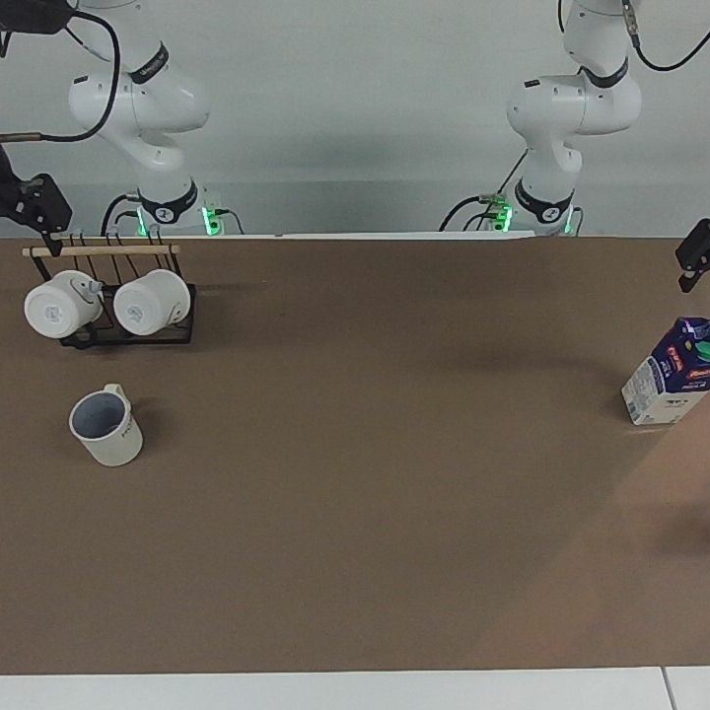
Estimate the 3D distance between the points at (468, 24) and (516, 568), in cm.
130.8
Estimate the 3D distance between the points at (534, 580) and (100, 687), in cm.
59.3
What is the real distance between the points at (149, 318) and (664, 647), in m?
0.875
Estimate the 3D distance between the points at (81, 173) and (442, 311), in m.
1.296
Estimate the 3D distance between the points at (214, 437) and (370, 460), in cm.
25.4
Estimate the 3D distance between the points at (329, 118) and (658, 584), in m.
1.411
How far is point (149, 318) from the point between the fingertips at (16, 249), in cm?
27.2
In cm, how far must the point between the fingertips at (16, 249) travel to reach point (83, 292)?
27.6
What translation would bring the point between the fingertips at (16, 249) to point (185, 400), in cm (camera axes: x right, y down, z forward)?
10.5, 19.8, 31.6
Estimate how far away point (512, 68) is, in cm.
161.6
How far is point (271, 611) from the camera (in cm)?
82.2
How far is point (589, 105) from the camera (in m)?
1.110
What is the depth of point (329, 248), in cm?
123.8
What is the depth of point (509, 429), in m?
0.996
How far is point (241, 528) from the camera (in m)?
0.889
